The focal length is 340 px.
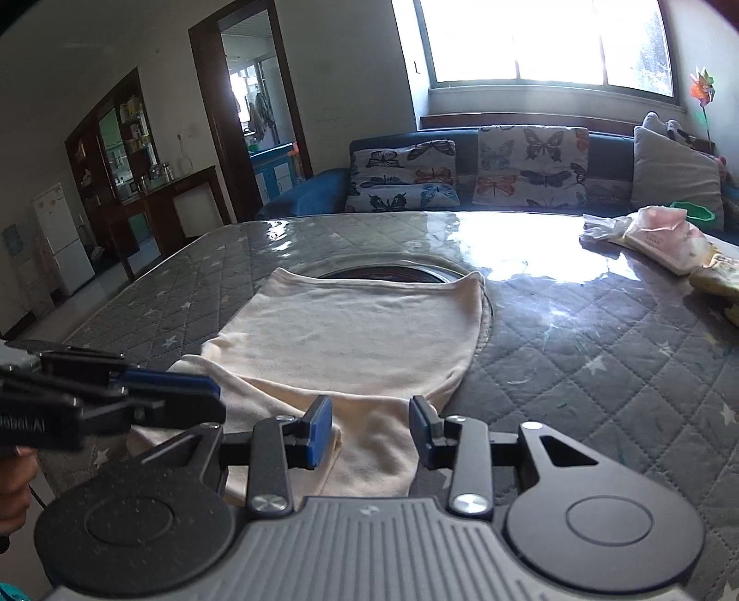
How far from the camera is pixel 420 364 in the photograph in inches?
11.48

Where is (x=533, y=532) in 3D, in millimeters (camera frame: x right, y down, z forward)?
(28, 36, 45)

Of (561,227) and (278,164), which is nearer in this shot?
(561,227)

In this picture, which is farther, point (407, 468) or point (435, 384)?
point (435, 384)

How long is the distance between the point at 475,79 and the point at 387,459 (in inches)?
108.70

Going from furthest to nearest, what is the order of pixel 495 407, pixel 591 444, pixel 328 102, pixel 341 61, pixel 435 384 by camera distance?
pixel 328 102, pixel 341 61, pixel 435 384, pixel 495 407, pixel 591 444

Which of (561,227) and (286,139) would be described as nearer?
(561,227)

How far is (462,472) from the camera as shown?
6.7 centimetres

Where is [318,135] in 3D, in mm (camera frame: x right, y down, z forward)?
(-343, -1241, 2048)

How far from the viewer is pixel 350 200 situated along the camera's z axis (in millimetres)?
1760

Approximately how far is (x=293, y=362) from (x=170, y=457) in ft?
0.843

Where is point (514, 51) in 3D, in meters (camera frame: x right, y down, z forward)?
(1.096, -2.028, 1.818)

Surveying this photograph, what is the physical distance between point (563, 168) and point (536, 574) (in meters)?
1.856

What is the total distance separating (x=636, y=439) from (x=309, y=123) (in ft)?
7.867

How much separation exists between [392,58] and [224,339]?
2.034 meters

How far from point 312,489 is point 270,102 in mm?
4548

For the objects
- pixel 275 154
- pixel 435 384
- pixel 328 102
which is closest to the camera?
pixel 435 384

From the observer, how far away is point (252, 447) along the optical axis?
0.255ft

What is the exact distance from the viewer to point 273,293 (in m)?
0.441

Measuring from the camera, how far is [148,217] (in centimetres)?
222.0

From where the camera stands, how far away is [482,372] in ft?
0.880

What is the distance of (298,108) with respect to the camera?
1.976 metres

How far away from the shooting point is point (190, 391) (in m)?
0.164
